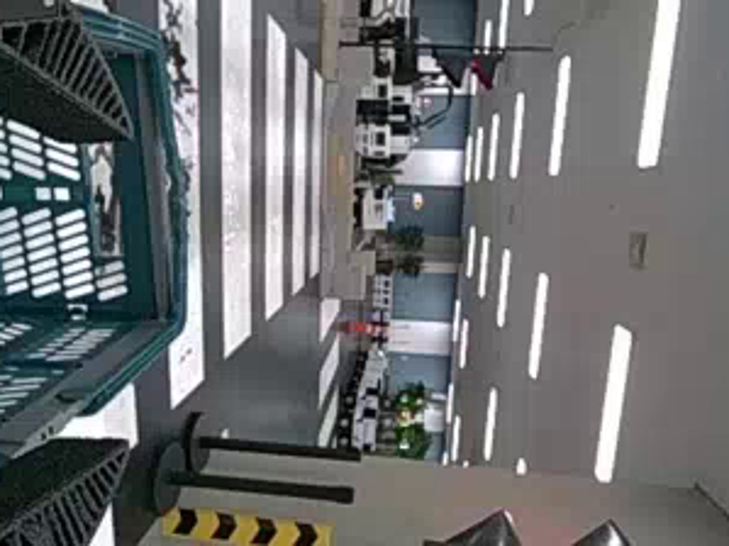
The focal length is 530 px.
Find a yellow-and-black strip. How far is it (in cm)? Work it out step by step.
Location: (213, 527)
Opposite edges: (164, 520), (331, 541)
Size in the image = √((331 - 164)² + (541 - 520)²) = 168 px
Physical size ≈ 78.7 cm
Depth = focal length · physical size / size in the image = 530 · 78.7 / 168 = 248.3 cm
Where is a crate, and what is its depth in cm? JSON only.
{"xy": [8, 381], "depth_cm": 29.8}
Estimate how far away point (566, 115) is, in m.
5.63
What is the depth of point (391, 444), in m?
10.36
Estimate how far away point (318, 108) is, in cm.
575.4
